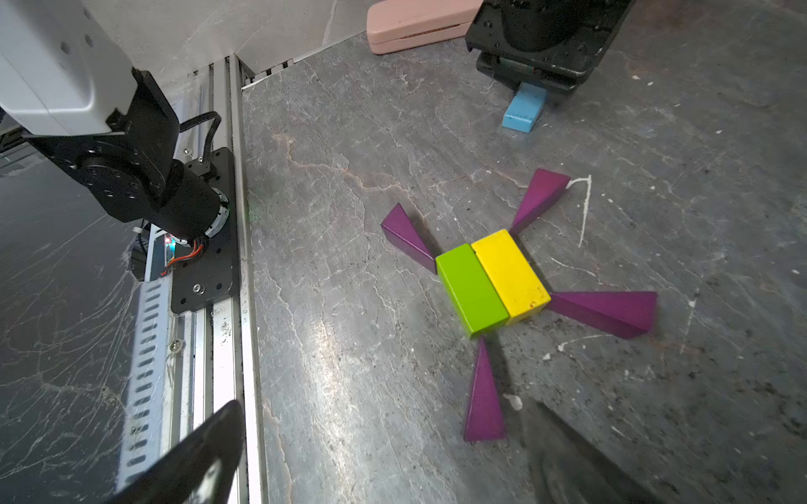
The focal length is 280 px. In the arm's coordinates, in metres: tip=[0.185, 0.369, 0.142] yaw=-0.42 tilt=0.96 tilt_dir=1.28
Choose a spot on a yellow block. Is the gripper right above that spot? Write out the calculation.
Yellow block: pixel (514, 279)
Spot straight below the gripper: (423, 411)
Offset right in the image ≈ 0.072 m
Offset up in the image ≈ 0.079 m
Image right, in the arm's axes = (cos(yaw), sin(yaw)) = (cos(-0.42), sin(-0.42)) = (0.913, -0.408)
Image up, in the arm's axes = (-sin(yaw), cos(yaw)) = (0.408, 0.913)
Move = offset right * image right + offset up * image up = 0.072 * (0.913, -0.408) + 0.079 * (0.408, 0.913) = (0.098, 0.043) m
Target = tip + move = (0.185, 0.369) + (0.098, 0.043) = (0.283, 0.412) m
Length of the move = sqrt(0.098^2 + 0.043^2) = 0.107 m
Lined up (within 0.02 m)? 0.107 >= 0.02, so no
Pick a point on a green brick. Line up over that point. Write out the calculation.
Green brick: pixel (483, 313)
Spot straight below the gripper: (423, 411)
Offset right in the image ≈ 0.048 m
Offset up in the image ≈ 0.057 m
Image right, in the arm's axes = (cos(yaw), sin(yaw)) = (cos(-0.42), sin(-0.42)) = (0.913, -0.408)
Image up, in the arm's axes = (-sin(yaw), cos(yaw)) = (0.408, 0.913)
Move = offset right * image right + offset up * image up = 0.048 * (0.913, -0.408) + 0.057 * (0.408, 0.913) = (0.067, 0.032) m
Target = tip + move = (0.185, 0.369) + (0.067, 0.032) = (0.252, 0.401) m
Length of the move = sqrt(0.067^2 + 0.032^2) = 0.074 m
Lined up before moving (within 0.02 m)? 0.074 >= 0.02, so no
